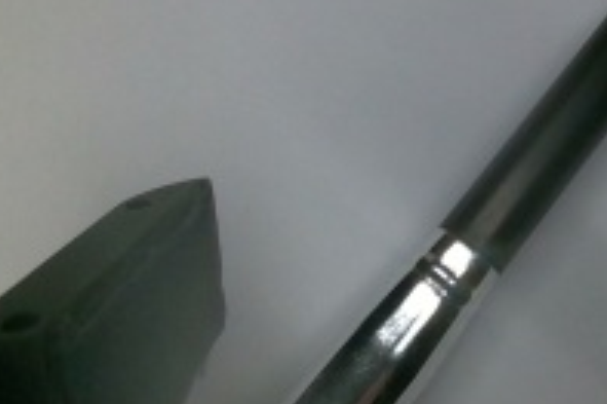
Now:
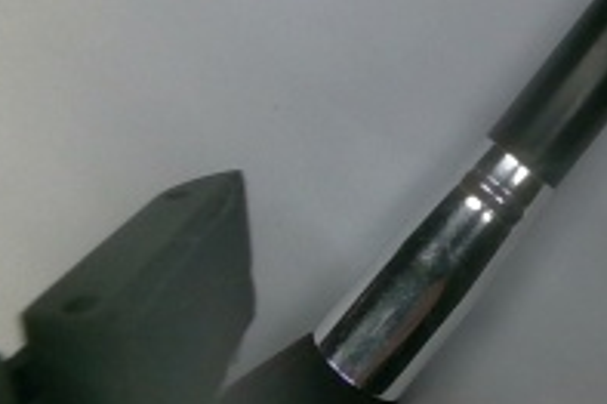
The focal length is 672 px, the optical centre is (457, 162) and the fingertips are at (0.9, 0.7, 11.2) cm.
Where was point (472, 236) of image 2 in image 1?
[424, 315]
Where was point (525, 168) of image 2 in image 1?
[472, 253]
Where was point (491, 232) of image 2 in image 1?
[441, 314]
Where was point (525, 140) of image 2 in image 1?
[472, 229]
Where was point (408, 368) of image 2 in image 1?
out of view
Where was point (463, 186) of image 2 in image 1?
[417, 270]
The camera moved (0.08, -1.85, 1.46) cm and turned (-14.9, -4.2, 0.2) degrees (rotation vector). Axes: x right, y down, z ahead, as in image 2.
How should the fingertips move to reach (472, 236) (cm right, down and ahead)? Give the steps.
Same point in image 1: (424, 315)
Lens distortion: small
Corrected for the turn = (424, 315) rotated by (14.9, 4.2, -0.2) degrees = (474, 138)
Parallax in y = 138 - 236 = -98 px
Pixels from centre = 138 - 162 = -24 px
Depth = (focal length × move down - pixels from centre × move ahead) / parallax = (672 × (-1.85) - (-24) × 1.46) / (-98) = (-1243.2 - (-35.04)) / (-98) = -1208.16 / (-98) = 12.3 cm
Right of the camera = (x - centre x) × depth / focal length = (472 - 457) × 12.3 / 672 = 0.3 cm
Down from the camera = (y - centre y) × depth / focal length = (236 - 162) × 12.3 / 672 = 1.4 cm
Offset = (right, down, depth) - fingertips = (0.3, 1.4, 12.3) - (0.9, 0.7, 11.2) = (-0.6, 0.7, 1.1) cm
Between the fingers? maybe
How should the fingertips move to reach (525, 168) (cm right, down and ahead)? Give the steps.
Same point in image 1: (472, 253)
Lens distortion: small
Corrected for the turn = (472, 253) rotated by (14.9, 4.2, -0.2) degrees = (522, 77)
Parallax in y = 77 - 168 = -91 px
Pixels from centre = 77 - 162 = -85 px
Depth = (focal length × move down - pixels from centre × move ahead) / parallax = (672 × (-1.85) - (-85) × 1.46) / (-91) = (-1243.2 - (-124.1)) / (-91) = -1119.1 / (-91) = 12.3 cm
Right of the camera = (x - centre x) × depth / focal length = (525 - 457) × 12.3 / 672 = 1.2 cm
Down from the camera = (y - centre y) × depth / focal length = (168 - 162) × 12.3 / 672 = 0.1 cm
Offset = (right, down, depth) - fingertips = (1.2, 0.1, 12.3) - (0.9, 0.7, 11.2) = (0.3, -0.6, 1.1) cm
Between the fingers? maybe
